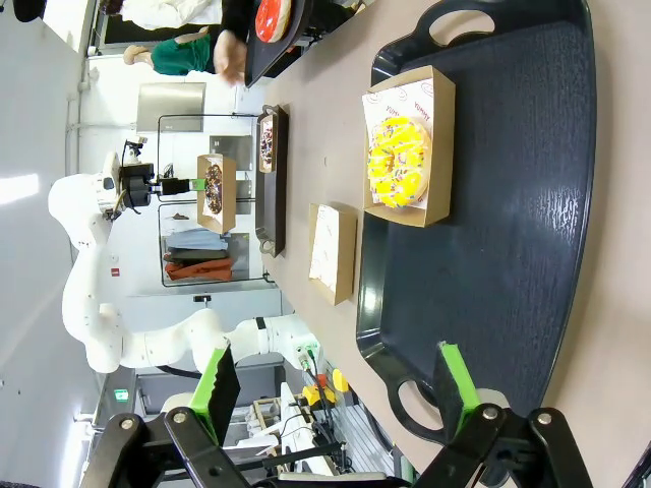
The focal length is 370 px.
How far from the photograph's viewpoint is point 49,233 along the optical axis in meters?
2.887

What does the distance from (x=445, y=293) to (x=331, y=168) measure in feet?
1.109

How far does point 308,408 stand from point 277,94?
0.947 m

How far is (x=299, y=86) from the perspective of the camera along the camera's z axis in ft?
2.471

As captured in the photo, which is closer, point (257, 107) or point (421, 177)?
point (421, 177)

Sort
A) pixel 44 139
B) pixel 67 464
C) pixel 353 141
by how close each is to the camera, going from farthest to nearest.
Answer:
1. pixel 44 139
2. pixel 67 464
3. pixel 353 141

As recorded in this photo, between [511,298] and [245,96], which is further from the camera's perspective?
[245,96]

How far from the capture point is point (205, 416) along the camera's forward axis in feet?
0.316

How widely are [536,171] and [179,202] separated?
4.205 meters

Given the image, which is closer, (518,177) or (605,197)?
(605,197)

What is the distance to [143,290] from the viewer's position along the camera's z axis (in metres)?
4.024

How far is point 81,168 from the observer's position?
12.072 feet

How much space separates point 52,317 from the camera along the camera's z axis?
2801 millimetres

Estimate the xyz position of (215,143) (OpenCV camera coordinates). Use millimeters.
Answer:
(-1348, -1272, 4061)

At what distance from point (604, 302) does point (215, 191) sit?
612 mm

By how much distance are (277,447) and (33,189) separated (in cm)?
308.5

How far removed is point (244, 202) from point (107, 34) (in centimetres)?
290.6

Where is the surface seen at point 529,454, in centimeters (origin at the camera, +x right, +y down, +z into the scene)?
(5.4, 5.5, 8.0)

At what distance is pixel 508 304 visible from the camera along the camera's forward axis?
0.269 meters

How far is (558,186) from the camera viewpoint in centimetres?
21.8

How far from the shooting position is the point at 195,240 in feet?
13.421

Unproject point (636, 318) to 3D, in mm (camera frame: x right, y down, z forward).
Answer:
(187, 41, 167)

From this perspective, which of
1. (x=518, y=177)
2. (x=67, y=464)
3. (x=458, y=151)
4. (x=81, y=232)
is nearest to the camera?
(x=518, y=177)
